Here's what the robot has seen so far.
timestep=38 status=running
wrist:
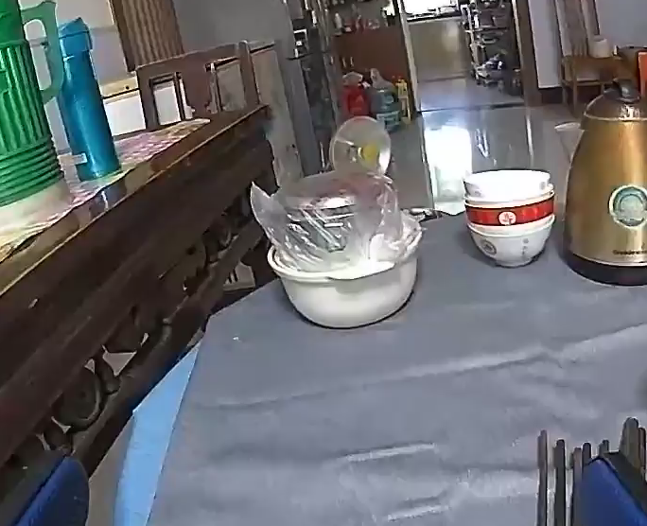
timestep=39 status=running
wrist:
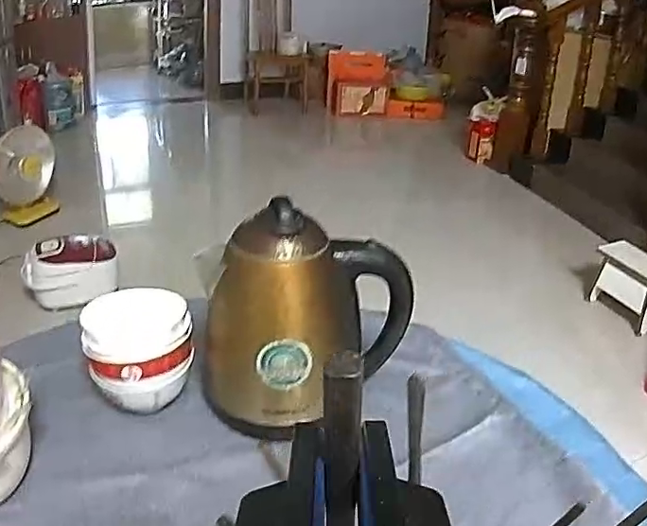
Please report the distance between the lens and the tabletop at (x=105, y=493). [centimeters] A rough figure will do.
It's about 50 centimetres away.
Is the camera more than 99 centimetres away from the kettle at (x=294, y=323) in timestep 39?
No
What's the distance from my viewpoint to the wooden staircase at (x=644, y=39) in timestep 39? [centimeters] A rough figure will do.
Depth: 304 centimetres.
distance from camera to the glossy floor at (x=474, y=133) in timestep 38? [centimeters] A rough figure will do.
The depth is 389 centimetres.
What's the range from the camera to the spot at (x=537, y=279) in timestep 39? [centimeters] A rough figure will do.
Estimated at 218 centimetres.
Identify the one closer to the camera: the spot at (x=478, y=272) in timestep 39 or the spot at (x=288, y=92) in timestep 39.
The spot at (x=478, y=272) in timestep 39, it seems.
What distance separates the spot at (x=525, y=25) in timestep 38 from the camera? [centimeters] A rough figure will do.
Close to 422 centimetres.
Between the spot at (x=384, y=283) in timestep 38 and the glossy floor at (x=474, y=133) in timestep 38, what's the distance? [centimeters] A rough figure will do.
Just about 352 centimetres.
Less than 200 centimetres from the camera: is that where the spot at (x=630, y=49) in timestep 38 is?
No
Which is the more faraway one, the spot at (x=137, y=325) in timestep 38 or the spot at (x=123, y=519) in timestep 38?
the spot at (x=137, y=325) in timestep 38
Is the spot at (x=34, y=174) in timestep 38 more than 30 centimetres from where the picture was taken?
Yes
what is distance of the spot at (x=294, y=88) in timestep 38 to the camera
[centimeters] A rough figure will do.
Roughly 292 centimetres.
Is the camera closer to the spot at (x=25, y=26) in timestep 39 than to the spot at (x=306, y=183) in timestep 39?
No
